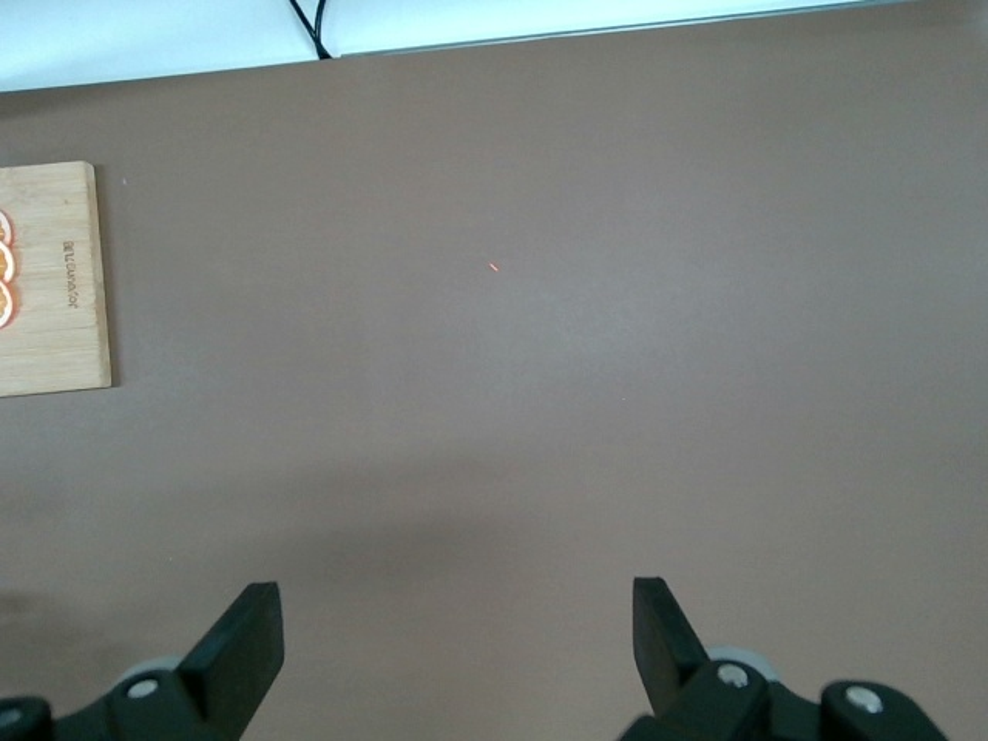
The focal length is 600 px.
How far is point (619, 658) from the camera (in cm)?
62.1
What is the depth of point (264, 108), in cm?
63.7
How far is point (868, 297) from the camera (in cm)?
62.2
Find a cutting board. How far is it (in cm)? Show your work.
Pixel: (53, 304)
Endpoints: (37, 166), (56, 391)
Span in the image = √((56 - 37)² + (391 - 166)²) = 226 px
Physical span ≈ 23.7 cm
Depth = focal length × physical span / span in the image = 600 × 23.7 / 226 = 62.9 cm
